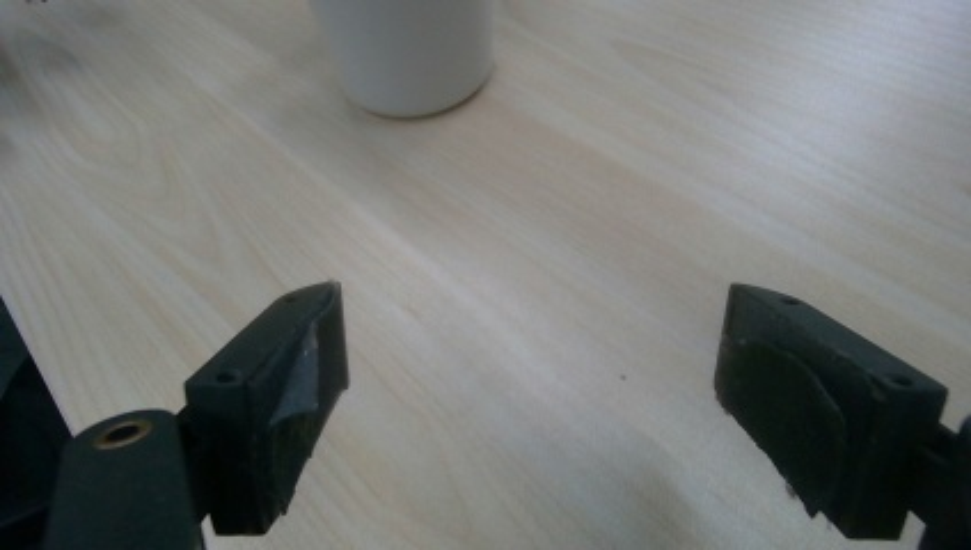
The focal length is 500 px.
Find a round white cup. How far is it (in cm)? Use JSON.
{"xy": [408, 44], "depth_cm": 18.7}
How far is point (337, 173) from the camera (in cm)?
20.1
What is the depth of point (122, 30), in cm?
27.8
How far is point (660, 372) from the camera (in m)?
0.144
